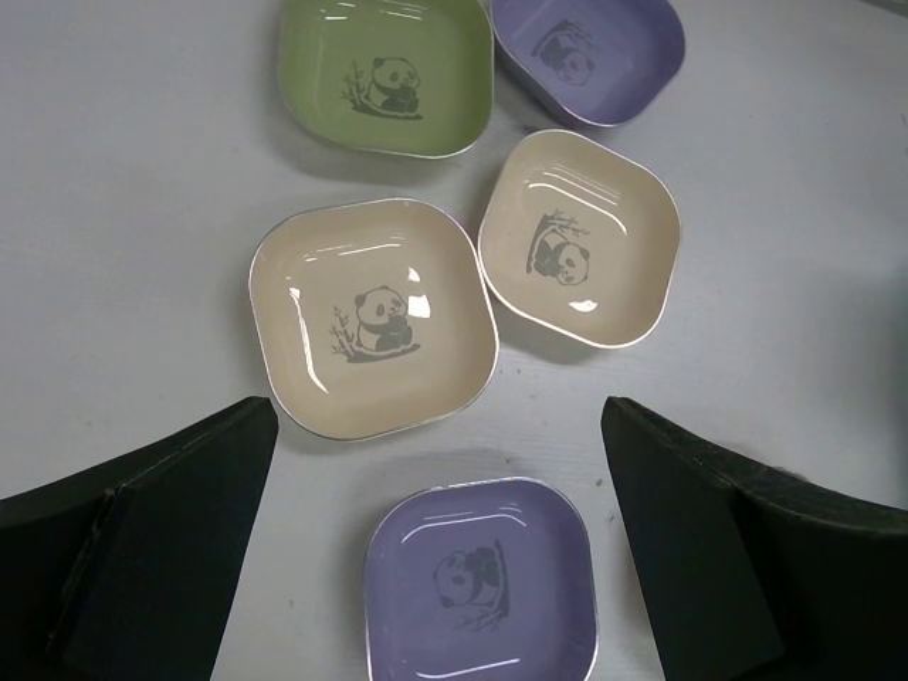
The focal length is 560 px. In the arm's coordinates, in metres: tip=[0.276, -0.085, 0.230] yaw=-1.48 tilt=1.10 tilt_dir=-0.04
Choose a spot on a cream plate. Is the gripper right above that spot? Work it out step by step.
Cream plate: at (372, 319)
Going straight down, the gripper lands at: (368, 437)
Gap right in the picture ≈ 0.002 m
Gap up in the picture ≈ 0.078 m
Picture right, in the arm's axes = (cos(yaw), sin(yaw)) = (cos(-1.48), sin(-1.48)) = (0.091, -0.996)
Picture up, in the arm's axes = (-sin(yaw), cos(yaw)) = (0.996, 0.091)
Move = gap right × picture right + gap up × picture up = 0.002 × (0.091, -0.996) + 0.078 × (0.996, 0.091) = (0.078, 0.005) m
Target = tip + move = (0.276, -0.085) + (0.078, 0.005) = (0.354, -0.080) m
Length of the move = √(0.078² + 0.005²) = 0.078 m
Lined up (within 0.02 m)? 0.078 ≥ 0.02, so no
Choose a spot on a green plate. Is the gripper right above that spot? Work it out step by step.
Green plate: at (383, 71)
Going straight down, the gripper lands at: (368, 437)
Gap right in the picture ≈ 0.005 m
Gap up in the picture ≈ 0.261 m
Picture right, in the arm's axes = (cos(yaw), sin(yaw)) = (cos(-1.48), sin(-1.48)) = (0.091, -0.996)
Picture up, in the arm's axes = (-sin(yaw), cos(yaw)) = (0.996, 0.091)
Move = gap right × picture right + gap up × picture up = 0.005 × (0.091, -0.996) + 0.261 × (0.996, 0.091) = (0.260, 0.019) m
Target = tip + move = (0.276, -0.085) + (0.260, 0.019) = (0.536, -0.066) m
Length of the move = √(0.260² + 0.019²) = 0.261 m
Lined up (within 0.02 m)? 0.261 ≥ 0.02, so no
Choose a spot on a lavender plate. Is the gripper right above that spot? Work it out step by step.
Lavender plate: at (478, 580)
Going straight down, the gripper lands at: (368, 437)
Gap right in the picture ≈ 0.075 m
Gap up in the picture ≈ -0.092 m
Picture right, in the arm's axes = (cos(yaw), sin(yaw)) = (cos(-1.48), sin(-1.48)) = (0.091, -0.996)
Picture up, in the arm's axes = (-sin(yaw), cos(yaw)) = (0.996, 0.091)
Move = gap right × picture right + gap up × picture up = 0.075 × (0.091, -0.996) + (-0.092) × (0.996, 0.091) = (-0.085, -0.083) m
Target = tip + move = (0.276, -0.085) + (-0.085, -0.083) = (0.191, -0.168) m
Length of the move = √((-0.085)² + (-0.083)²) = 0.119 m
Lined up (within 0.02 m)? 0.119 ≥ 0.02, so no
